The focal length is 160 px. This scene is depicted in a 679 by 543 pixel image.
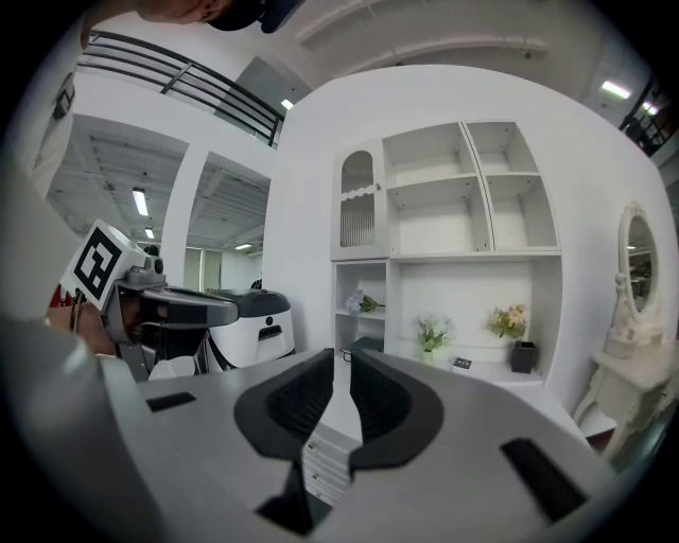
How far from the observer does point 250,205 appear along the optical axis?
2.816 meters

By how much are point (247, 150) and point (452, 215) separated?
2.154 m

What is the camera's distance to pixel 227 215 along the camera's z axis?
318.1cm

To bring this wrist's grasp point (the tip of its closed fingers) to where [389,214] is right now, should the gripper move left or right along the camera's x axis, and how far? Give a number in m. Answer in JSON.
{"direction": "right", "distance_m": 0.223}

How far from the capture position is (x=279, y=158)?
1.683 m

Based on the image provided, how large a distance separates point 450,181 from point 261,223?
4.260 meters

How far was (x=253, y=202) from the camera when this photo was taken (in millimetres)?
2705

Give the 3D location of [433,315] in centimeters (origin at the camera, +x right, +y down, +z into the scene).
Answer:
(47.8, 23.7, 76.1)

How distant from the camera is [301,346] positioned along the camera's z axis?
125.0 centimetres

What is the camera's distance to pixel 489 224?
0.456m

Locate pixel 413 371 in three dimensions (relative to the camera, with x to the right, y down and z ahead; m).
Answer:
(0.036, 0.051, 0.069)

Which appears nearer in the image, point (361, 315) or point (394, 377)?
point (394, 377)

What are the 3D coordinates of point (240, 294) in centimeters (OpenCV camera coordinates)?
(-61.8, 14.5, 87.1)

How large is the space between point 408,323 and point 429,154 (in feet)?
3.233

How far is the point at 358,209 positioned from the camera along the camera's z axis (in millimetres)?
746

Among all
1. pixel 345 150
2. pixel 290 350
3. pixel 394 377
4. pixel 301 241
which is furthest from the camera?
pixel 301 241

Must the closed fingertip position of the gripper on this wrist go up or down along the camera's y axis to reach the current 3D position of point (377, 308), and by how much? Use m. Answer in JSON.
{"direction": "down", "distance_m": 0.142}

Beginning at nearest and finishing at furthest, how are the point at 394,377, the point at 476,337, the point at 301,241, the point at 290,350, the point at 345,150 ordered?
the point at 394,377, the point at 476,337, the point at 345,150, the point at 290,350, the point at 301,241

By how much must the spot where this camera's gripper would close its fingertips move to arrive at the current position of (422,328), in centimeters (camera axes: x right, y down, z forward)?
(33.5, 18.4, 48.9)

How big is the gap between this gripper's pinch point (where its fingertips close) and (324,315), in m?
1.079

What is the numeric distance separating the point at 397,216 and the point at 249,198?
2841mm

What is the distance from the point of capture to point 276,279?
1.491 m

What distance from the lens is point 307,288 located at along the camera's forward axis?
4.094ft

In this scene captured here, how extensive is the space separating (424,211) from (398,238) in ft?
0.750

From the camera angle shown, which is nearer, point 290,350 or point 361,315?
point 361,315

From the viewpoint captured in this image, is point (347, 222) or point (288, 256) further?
point (288, 256)

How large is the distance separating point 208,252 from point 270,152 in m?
5.923
